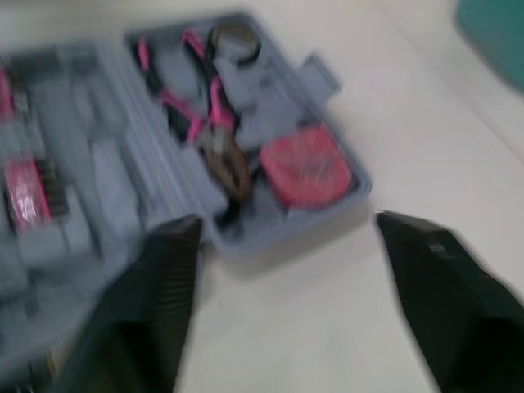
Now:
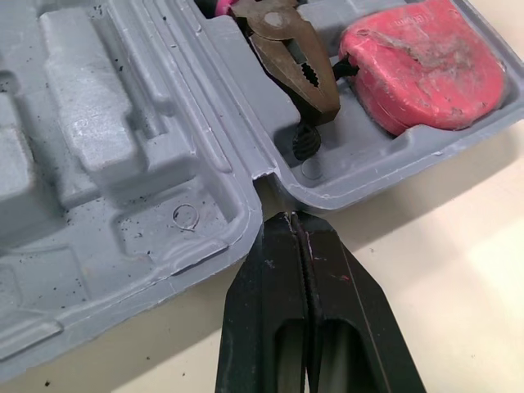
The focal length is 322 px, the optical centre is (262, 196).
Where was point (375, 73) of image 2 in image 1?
[273, 178]
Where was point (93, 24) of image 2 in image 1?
[119, 154]
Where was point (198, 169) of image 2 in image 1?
hidden
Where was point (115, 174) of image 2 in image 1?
[129, 238]
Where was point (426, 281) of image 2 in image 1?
[304, 296]
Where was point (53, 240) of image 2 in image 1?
[97, 272]
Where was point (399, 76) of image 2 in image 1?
[285, 181]
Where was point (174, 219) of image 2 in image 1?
hidden
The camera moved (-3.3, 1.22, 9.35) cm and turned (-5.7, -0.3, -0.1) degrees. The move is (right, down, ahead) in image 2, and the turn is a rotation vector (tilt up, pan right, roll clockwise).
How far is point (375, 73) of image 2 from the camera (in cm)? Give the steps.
In image 1: (273, 178)
Lens distortion: small
Corrected for the turn = (273, 178) rotated by (5.7, 0.3, 0.1) degrees = (275, 146)
Shift in x = 275 - 375 = -100 px
Pixels from centre = 275 - 262 = 13 px
Depth = (focal length × move right - pixels from centre × move ahead) / shift = (322 × (-3.3) - 13 × 9.35) / (-100) = (-1062.6 - 121.55) / (-100) = -1184.15 / (-100) = 11.8 cm
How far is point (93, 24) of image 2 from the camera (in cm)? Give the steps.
In image 1: (119, 154)
Lens distortion: small
Corrected for the turn = (119, 154) rotated by (5.7, 0.3, 0.1) degrees = (119, 121)
Shift in y = 121 - 24 = 97 px
Pixels from centre = 121 - 196 = -75 px
Depth = (focal length × move down - pixels from centre × move ahead) / shift = (322 × 1.22 - (-75) × 9.35) / 97 = (392.84 - (-701.25)) / 97 = 1094.09 / 97 = 11.3 cm
